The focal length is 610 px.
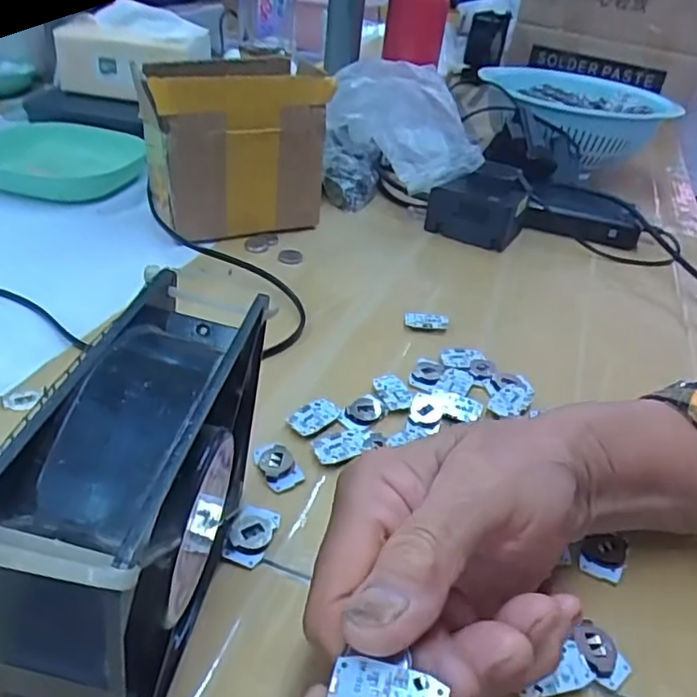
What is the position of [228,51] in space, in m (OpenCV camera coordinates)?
(-0.163, -0.403, 0.829)

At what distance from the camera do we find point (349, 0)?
22.96 inches

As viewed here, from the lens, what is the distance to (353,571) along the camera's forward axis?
0.591ft

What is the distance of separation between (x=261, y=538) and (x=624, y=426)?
16.0cm

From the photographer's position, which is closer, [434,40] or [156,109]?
[156,109]

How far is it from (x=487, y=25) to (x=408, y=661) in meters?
1.071

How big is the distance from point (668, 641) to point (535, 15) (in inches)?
43.30

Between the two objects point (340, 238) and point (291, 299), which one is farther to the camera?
point (340, 238)

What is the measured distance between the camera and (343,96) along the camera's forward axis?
52.5 centimetres

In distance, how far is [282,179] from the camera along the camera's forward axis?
49.5cm

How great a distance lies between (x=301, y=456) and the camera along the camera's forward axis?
0.309 meters

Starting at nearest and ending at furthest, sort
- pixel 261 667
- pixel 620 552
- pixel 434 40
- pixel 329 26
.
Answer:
pixel 261 667
pixel 620 552
pixel 329 26
pixel 434 40

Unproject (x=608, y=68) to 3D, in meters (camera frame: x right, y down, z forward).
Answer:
(0.459, -0.496, 1.081)

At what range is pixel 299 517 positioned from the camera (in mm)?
281

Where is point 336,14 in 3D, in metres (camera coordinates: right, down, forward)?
(-0.012, -0.336, 0.617)

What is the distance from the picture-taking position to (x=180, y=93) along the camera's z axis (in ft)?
1.355

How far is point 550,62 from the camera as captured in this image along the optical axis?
44.92 inches

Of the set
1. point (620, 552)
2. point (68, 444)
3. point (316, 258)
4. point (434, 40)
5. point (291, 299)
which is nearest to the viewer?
point (68, 444)

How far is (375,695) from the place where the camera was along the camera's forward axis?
158mm

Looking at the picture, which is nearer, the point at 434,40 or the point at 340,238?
the point at 340,238

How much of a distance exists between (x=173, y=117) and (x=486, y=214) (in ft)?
0.866

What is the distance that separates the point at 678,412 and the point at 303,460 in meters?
0.174

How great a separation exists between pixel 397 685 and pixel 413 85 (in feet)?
1.648
